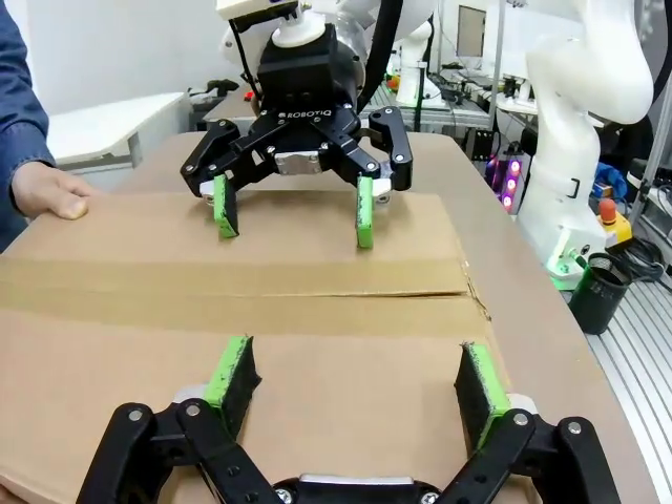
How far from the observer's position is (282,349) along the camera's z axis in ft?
0.537

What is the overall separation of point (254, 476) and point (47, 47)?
1.995 m

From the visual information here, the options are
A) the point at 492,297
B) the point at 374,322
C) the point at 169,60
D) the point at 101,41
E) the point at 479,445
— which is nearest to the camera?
the point at 479,445

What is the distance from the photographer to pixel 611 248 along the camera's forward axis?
2.040 feet

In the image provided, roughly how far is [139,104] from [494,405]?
1312 mm

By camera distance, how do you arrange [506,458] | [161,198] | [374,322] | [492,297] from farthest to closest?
1. [492,297]
2. [161,198]
3. [374,322]
4. [506,458]

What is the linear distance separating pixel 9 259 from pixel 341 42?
31.0cm

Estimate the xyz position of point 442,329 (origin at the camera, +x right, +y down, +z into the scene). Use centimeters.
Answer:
(5.0, 3.3, 17.1)

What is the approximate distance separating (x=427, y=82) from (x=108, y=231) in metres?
1.606

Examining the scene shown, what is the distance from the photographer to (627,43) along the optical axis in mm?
345

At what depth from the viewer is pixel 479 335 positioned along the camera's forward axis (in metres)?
0.167

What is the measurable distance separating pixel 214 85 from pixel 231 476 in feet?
10.270

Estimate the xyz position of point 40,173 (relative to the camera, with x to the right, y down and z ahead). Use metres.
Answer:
(-0.282, -0.080, 0.279)

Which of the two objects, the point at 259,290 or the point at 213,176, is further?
the point at 213,176

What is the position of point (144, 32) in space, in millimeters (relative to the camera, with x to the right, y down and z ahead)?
(-1299, -1527, 2029)

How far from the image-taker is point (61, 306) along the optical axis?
177mm

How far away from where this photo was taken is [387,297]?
189 millimetres

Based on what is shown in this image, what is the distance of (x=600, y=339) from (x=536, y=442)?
52.5 cm

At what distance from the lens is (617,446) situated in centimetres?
20.3

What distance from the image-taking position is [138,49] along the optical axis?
2.010m

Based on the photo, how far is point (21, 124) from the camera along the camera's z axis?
0.977 feet

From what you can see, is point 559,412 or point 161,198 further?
point 161,198

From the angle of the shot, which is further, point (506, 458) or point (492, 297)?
point (492, 297)
